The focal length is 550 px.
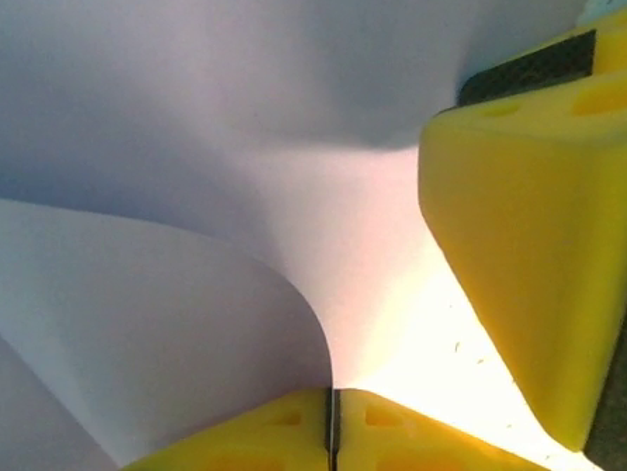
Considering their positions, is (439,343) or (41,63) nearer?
(41,63)

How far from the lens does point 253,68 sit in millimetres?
75

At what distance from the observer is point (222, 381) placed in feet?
0.288

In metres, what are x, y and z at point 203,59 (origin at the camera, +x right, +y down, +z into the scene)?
(-0.015, -0.023, 0.072)

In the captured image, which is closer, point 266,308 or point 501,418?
point 266,308

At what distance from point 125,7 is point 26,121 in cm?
1.8

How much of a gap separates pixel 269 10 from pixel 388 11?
1.9cm

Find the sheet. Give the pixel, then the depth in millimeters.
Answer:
[159,318], 81 millimeters

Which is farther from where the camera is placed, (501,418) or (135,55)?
(501,418)

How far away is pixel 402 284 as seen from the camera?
0.101 meters

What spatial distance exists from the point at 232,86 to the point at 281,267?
0.097 ft

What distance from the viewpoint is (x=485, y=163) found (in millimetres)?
60

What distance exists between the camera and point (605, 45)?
7.5 cm

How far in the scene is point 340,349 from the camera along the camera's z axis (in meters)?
0.100

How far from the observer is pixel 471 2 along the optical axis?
3.38 inches

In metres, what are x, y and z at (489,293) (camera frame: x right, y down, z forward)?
(0.021, 0.007, 0.064)

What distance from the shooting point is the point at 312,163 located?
84 mm
